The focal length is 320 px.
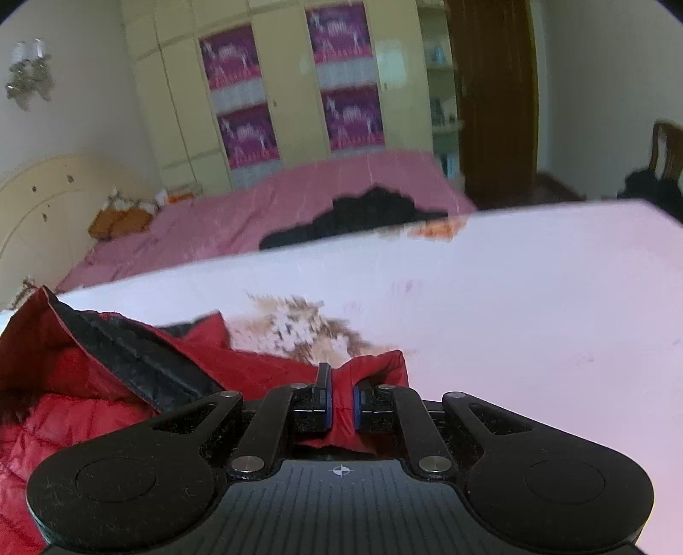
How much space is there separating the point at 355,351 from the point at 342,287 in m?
0.099

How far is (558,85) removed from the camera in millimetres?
1728

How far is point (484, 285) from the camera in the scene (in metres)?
0.321

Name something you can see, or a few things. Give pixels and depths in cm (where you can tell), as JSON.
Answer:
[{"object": "chair", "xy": [671, 150]}, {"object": "bedspread", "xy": [512, 299], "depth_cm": 29.6}]

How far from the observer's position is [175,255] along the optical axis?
1.153 m

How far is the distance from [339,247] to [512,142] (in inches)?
105.70

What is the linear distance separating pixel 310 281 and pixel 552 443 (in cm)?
34.0

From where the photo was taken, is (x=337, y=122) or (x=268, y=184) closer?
(x=268, y=184)

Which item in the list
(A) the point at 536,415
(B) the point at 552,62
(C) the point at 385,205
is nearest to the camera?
(A) the point at 536,415

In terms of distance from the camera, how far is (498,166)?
239.5 cm

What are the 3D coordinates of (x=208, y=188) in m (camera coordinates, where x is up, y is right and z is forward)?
(0.800, -1.000, 2.136)

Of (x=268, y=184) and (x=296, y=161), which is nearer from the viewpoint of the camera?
(x=268, y=184)

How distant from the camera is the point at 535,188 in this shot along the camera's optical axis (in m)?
2.338

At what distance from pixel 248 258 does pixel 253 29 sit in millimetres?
1994

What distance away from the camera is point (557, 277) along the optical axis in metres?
0.306

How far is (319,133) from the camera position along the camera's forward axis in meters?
1.944

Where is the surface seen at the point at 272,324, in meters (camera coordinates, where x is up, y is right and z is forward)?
(-0.030, -0.073, 0.329)

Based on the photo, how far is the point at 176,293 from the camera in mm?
407
